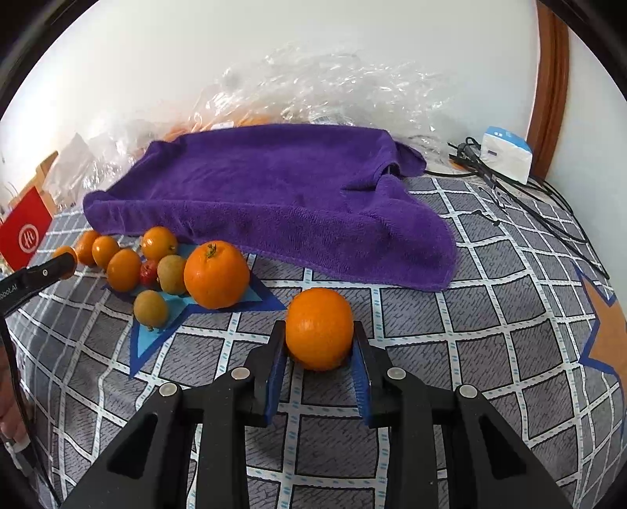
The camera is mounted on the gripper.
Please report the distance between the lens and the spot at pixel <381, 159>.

20.9 centimetres

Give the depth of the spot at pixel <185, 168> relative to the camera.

28.5 centimetres

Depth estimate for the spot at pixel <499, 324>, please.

11.9 centimetres

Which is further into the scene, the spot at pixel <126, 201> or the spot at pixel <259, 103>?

the spot at pixel <259, 103>

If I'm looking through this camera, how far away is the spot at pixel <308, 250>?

15.4 centimetres

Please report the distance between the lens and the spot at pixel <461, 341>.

11.9 centimetres

